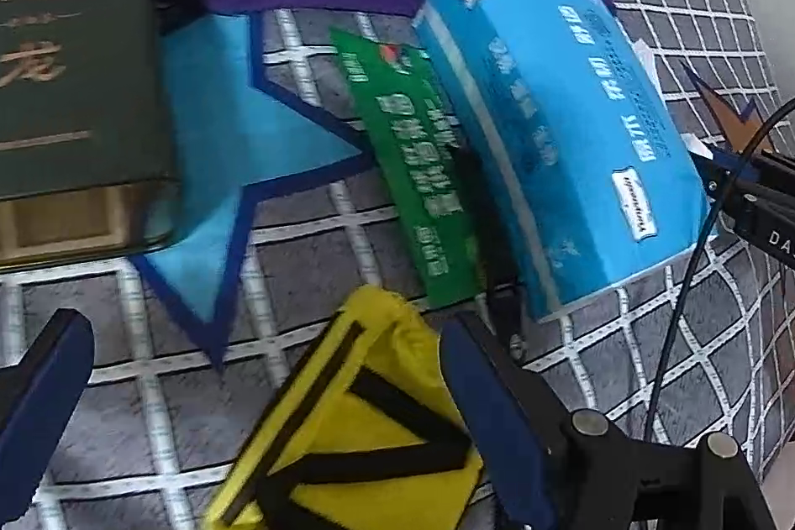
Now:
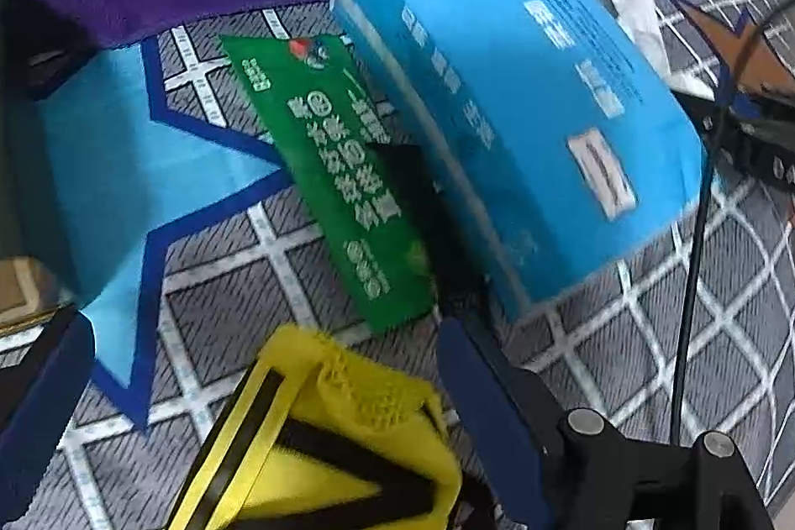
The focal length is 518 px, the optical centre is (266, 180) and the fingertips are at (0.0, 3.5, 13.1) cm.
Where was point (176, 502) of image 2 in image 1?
[248, 436]
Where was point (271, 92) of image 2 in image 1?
[366, 85]
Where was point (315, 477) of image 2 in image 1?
[375, 424]
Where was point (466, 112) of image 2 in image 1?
[536, 134]
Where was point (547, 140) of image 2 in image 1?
[597, 169]
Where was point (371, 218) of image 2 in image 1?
[438, 210]
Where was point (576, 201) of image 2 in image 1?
[613, 220]
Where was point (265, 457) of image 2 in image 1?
[338, 400]
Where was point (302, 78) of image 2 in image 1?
[390, 79]
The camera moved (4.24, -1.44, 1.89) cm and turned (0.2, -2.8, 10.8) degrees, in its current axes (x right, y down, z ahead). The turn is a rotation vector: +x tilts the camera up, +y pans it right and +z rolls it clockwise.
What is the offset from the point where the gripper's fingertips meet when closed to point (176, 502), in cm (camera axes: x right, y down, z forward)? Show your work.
Match in image 1: (248, 436)
Lens distortion: too large to triangulate
Estimated depth: about 12.8 cm
Right of the camera: about -2.6 cm
Down from the camera: about 9.4 cm
From the fingertips = (right, down, depth) - fingertips = (-2.6, 9.4, 12.8) - (0.0, 3.5, 13.1) = (-2.6, 5.9, -0.3) cm
Is that point where the fingertips would close? no
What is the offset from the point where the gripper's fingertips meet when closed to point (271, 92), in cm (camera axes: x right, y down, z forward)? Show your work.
Match in image 1: (366, 85)
Lens distortion: small
Without the rotation = (366, 85) rotated by (-0.2, 2.8, -10.8) degrees = (373, 66)
Shift in x = 373 - 271 = 102 px
Pixels from centre = 373 - 266 = 107 px
Depth = (focal length * move right - pixels from centre * move ahead) / shift = (518 * 4.24 - 107 * 1.89) / 102 = (2196.32 - 202.23) / 102 = 1994.09 / 102 = 19.5 cm
Right of the camera = (x - centre x) * depth / focal length = (271 - 266) * 19.5 / 518 = 0.2 cm
Down from the camera = (y - centre y) * depth / focal length = (92 - 180) * 19.5 / 518 = -3.3 cm
From the fingertips = (right, down, depth) - fingertips = (0.2, -3.3, 19.5) - (0.0, 3.5, 13.1) = (0.2, -6.8, 6.4) cm
Is that point where the fingertips would close? no
